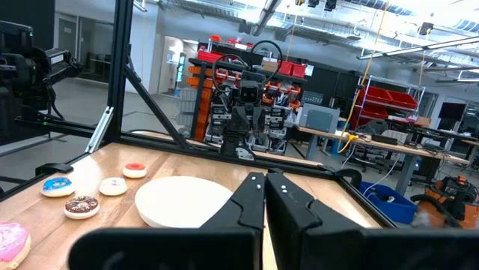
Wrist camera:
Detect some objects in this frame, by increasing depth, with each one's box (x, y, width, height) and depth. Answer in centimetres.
1. white frosted donut: [64, 196, 36, 23], 38.7 cm
2. white frosted donut: [40, 177, 35, 20], 42.7 cm
3. blue frosted donut: [43, 177, 29, 13], 44.1 cm
4. white plate: [135, 176, 98, 52], 46.3 cm
5. white frosted donut: [99, 177, 29, 19], 47.1 cm
6. white frosted donut: [123, 164, 24, 14], 54.7 cm
7. red frosted donut: [125, 164, 20, 6], 56.5 cm
8. blue plastic bin: [360, 182, 57, 42], 224.3 cm
9. black keyboard: [371, 134, 26, 11], 250.4 cm
10. black monitor: [439, 103, 27, 19], 346.6 cm
11. red plastic bin: [359, 86, 34, 18], 346.7 cm
12. red plastic bin: [388, 91, 30, 18], 347.0 cm
13. red plastic bin: [355, 104, 33, 15], 350.7 cm

